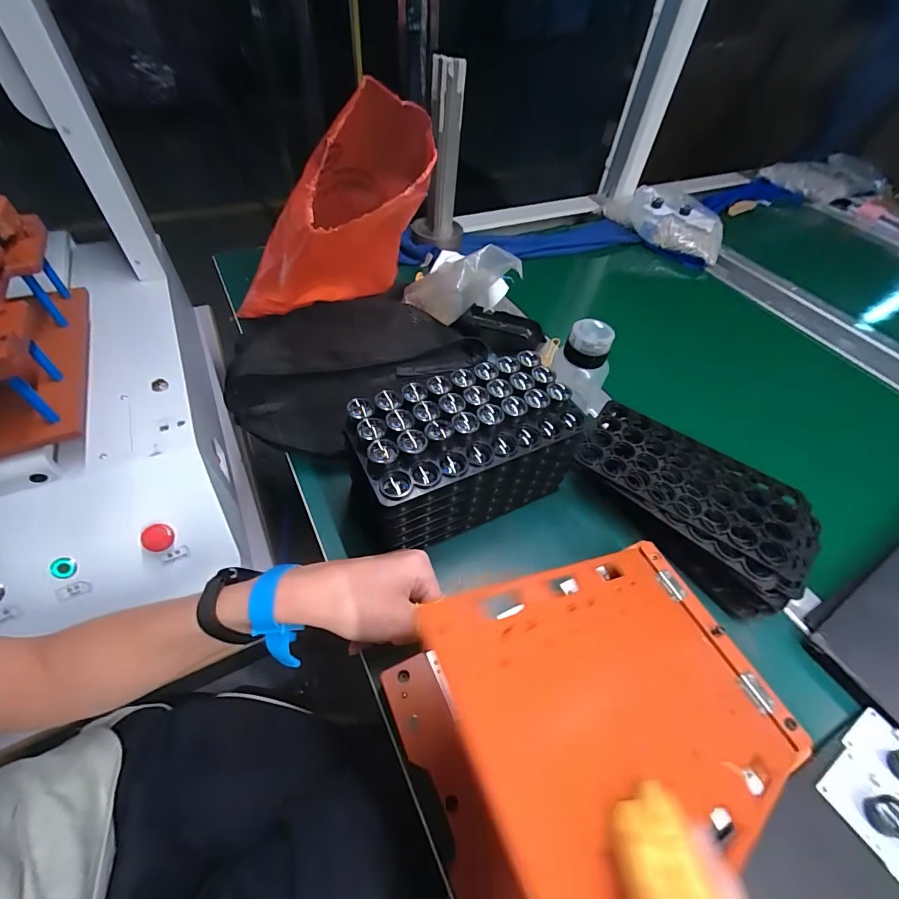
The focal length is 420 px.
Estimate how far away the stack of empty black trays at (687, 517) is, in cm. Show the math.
Endpoints: (606, 404), (803, 592)
Actual size ~ 26.8 cm
Apparent size = sqrt((803 - 606)**2 + (592 - 404)**2) = 272 px
Distance = focal length * actual size / apparent size = 420 * 26.8 / 272 = 41.4 cm
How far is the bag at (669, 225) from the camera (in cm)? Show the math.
Endpoints: (603, 203), (722, 245)
Actual size ~ 25.1 cm
Apparent size = sqrt((722 - 603)**2 + (245 - 203)**2) = 126 px
Distance = focal length * actual size / apparent size = 420 * 25.1 / 126 = 83.7 cm
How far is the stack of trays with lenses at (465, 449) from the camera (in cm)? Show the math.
Endpoints: (353, 489), (584, 414)
Actual size ~ 22.1 cm
Apparent size = sqrt((584 - 353)**2 + (489 - 414)**2) = 243 px
Distance = focal length * actual size / apparent size = 420 * 22.1 / 243 = 38.2 cm
